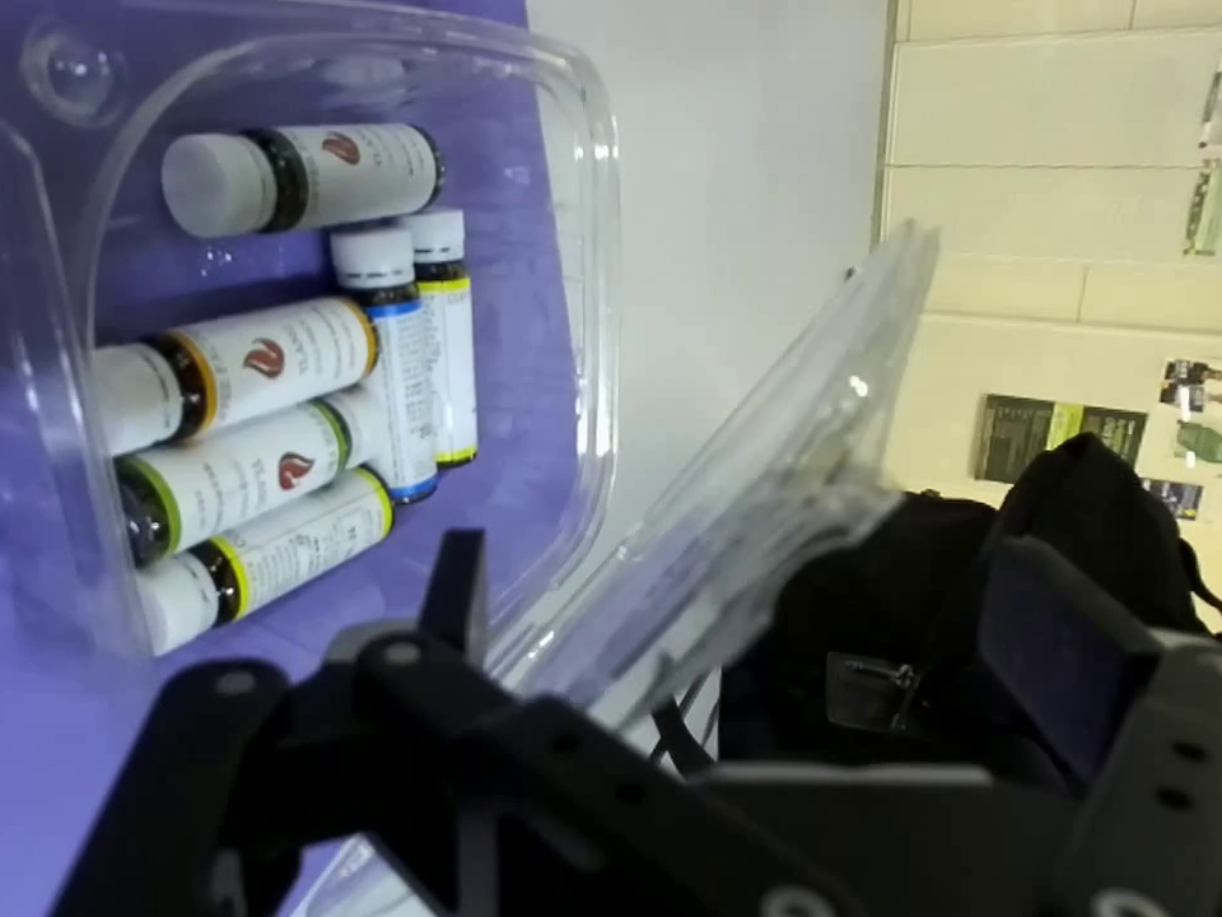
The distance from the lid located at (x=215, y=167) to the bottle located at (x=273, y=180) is 1.3 cm.
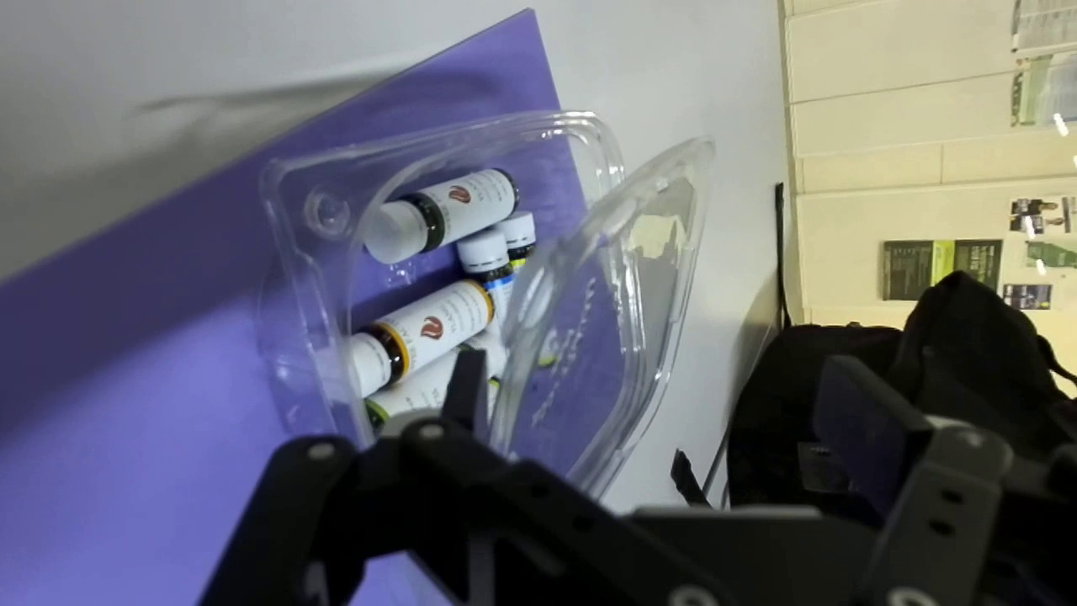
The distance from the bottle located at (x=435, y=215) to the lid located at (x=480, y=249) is 3.8 cm.
